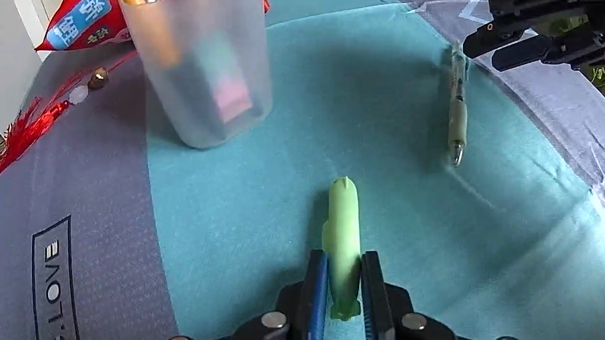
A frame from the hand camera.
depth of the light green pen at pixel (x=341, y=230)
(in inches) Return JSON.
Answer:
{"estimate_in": 5.0}
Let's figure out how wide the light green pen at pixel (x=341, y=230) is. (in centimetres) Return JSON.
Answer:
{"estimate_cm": 1.5}
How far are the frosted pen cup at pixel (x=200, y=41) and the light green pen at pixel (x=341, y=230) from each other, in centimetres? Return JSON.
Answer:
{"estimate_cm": 10.1}
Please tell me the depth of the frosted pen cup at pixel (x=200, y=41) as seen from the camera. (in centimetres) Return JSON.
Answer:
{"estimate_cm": 11.3}
